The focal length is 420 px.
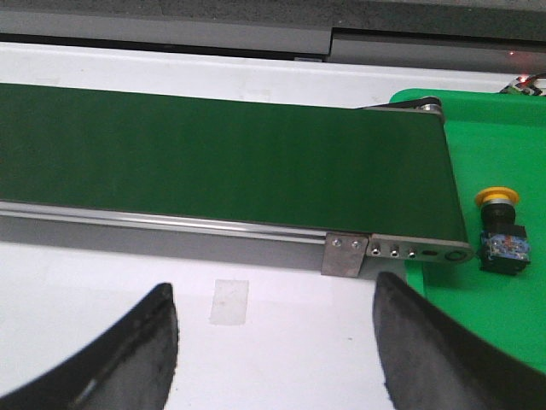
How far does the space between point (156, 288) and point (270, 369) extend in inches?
10.04

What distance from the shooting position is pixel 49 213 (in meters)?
0.350

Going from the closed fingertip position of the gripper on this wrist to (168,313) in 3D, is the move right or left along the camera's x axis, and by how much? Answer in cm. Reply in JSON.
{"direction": "left", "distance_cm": 2.7}

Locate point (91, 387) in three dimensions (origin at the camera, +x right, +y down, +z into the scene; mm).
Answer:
(-28, 30, 67)

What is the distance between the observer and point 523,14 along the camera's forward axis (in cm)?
48.6

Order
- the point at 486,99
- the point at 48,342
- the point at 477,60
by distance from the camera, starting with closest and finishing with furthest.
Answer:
the point at 48,342
the point at 486,99
the point at 477,60

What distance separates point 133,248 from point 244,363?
0.495ft

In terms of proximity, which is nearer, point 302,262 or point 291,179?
point 291,179

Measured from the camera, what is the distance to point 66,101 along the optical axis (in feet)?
1.382

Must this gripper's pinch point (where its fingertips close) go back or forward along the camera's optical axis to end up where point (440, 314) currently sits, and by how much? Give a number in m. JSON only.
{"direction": "back", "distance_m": 0.030}

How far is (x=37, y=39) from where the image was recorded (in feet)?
1.983

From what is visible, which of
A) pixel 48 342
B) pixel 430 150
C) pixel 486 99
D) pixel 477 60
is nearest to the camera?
pixel 48 342

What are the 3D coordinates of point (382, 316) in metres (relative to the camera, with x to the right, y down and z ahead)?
(0.028, 0.030, 0.105)

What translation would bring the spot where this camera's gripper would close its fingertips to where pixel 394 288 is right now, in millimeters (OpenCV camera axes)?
(27, -10, -16)

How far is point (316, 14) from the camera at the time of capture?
517mm

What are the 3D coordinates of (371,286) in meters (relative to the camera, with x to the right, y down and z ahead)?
(0.091, 0.082, 0.377)

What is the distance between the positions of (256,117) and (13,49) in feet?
1.348

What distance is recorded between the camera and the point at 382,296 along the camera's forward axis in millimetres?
103

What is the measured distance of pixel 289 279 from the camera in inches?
14.98

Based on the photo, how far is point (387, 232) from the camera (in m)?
0.329

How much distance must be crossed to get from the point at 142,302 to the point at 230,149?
0.956 ft

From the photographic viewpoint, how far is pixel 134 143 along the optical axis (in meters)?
0.387

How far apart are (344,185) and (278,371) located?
6.25 inches

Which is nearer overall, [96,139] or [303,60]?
[96,139]

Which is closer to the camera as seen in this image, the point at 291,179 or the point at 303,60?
the point at 291,179

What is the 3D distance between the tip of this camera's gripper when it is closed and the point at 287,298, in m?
0.260

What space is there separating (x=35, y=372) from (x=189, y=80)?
0.371m
